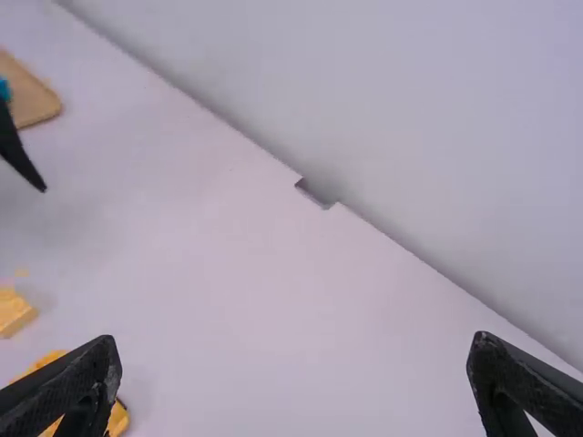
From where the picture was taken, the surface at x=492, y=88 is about 37.0 cm away.
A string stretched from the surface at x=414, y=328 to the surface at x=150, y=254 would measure 32.9 cm.
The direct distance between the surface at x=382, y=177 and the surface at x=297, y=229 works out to 14.1 cm.
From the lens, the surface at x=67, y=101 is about 54.1 cm away.
